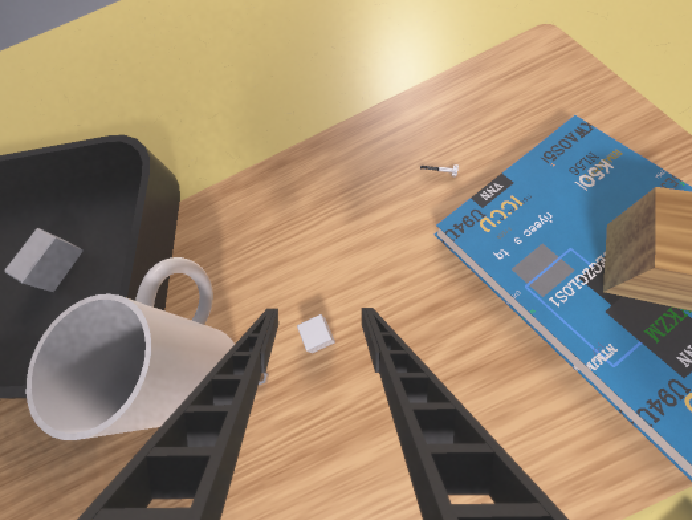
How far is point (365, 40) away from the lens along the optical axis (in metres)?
0.37

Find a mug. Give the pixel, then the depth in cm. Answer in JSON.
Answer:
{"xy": [110, 360], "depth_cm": 21.6}

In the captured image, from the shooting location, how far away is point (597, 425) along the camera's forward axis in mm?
225

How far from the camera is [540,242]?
0.25 metres

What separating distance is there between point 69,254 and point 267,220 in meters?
0.19

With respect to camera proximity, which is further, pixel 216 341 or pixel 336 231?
pixel 336 231

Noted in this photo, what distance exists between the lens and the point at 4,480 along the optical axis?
0.834 feet

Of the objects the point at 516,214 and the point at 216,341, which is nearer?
the point at 216,341

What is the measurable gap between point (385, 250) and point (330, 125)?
0.464 feet

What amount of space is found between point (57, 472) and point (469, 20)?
54.1 cm

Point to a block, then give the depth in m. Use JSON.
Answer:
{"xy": [316, 333], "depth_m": 0.245}

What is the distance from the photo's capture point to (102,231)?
0.32m

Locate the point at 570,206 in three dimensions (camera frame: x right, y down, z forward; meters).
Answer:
(0.157, -0.038, 0.256)

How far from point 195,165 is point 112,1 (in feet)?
8.67

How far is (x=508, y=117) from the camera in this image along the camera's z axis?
12.13 inches

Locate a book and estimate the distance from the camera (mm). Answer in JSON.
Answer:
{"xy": [594, 329], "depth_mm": 227}

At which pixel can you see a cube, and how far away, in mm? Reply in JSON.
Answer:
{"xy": [679, 250], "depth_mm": 190}

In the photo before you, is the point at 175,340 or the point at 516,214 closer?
the point at 175,340

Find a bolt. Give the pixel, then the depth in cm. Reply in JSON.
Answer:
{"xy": [442, 169], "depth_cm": 29.1}

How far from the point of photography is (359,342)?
0.26 metres

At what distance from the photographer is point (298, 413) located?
24.7cm

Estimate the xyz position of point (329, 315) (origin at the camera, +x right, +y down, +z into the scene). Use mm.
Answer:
(-14, 42, 268)
